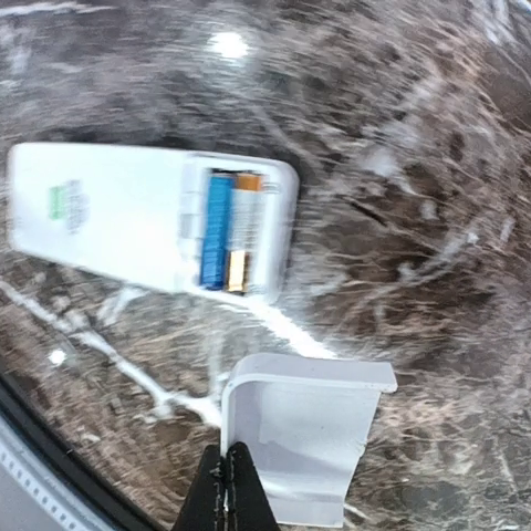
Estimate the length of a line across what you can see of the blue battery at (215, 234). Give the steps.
Actual span ≈ 4.2 cm
Edge pixels: (211, 290), (221, 174)
Span in pixels = sqrt((221 - 211)^2 + (290 - 174)^2) = 116 px
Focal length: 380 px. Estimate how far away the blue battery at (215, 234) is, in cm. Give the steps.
Depth = focal length * actual span / span in pixels = 380 * 4.2 / 116 = 13.8 cm
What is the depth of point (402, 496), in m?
0.145
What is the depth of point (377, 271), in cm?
13.0
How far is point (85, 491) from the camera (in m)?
0.237
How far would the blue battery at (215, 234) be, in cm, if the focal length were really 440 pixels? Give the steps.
Depth = focal length * actual span / span in pixels = 440 * 4.2 / 116 = 15.9 cm
